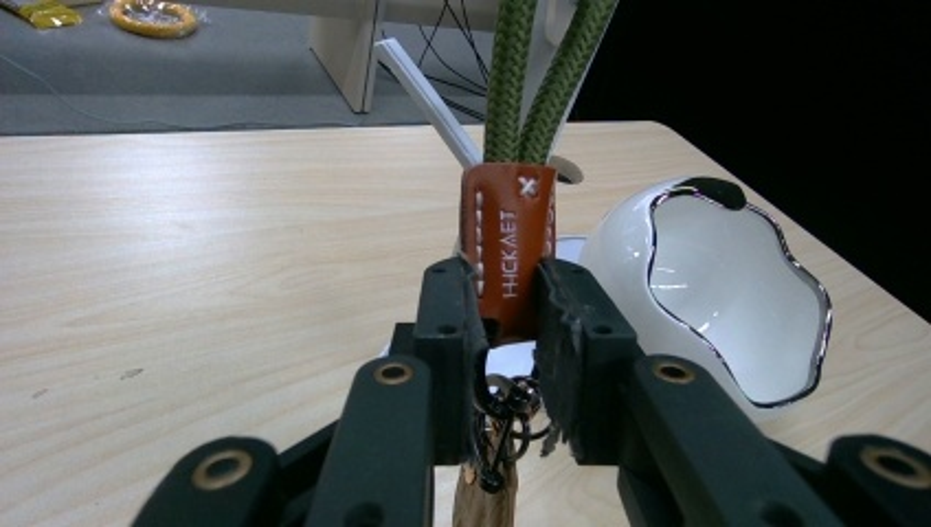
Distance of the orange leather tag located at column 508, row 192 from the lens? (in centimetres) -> 10.5 cm
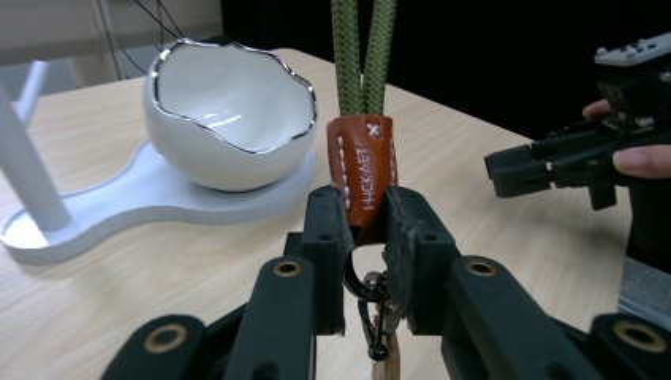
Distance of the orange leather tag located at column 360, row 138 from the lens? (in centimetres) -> 9.1 cm
